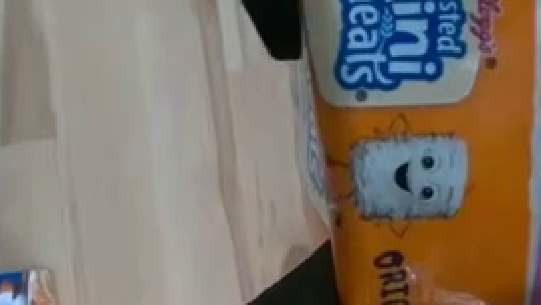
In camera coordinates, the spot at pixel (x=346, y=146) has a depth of eight centimetres.
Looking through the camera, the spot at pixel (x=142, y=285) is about thirty-five centimetres away.
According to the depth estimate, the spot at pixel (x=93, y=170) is thirty-seven centimetres from the camera.
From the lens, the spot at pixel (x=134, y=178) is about thirty-six centimetres away.
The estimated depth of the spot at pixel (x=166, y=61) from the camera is thirty-six centimetres.
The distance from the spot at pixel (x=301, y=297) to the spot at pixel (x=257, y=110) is twenty-seven centimetres.
